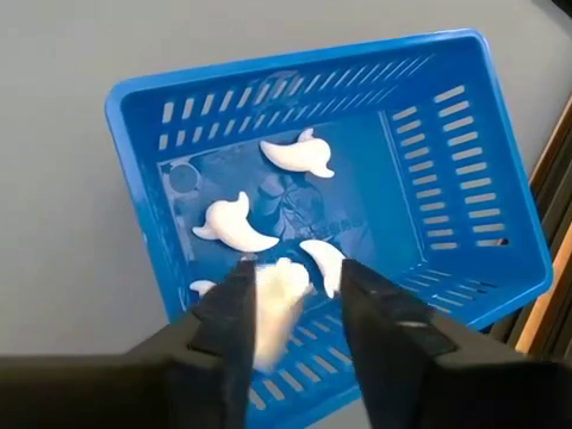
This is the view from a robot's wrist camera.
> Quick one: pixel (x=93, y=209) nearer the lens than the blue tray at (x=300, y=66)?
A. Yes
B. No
B.
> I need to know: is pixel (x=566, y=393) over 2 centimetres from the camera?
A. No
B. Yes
B.
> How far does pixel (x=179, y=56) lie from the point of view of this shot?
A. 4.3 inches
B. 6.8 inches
B.
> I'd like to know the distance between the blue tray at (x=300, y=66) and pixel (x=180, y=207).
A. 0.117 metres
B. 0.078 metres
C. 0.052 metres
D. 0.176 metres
B.
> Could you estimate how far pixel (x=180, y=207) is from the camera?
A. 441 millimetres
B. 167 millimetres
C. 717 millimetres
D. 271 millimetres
B.
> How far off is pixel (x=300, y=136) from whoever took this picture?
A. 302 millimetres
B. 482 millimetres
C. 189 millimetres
C.
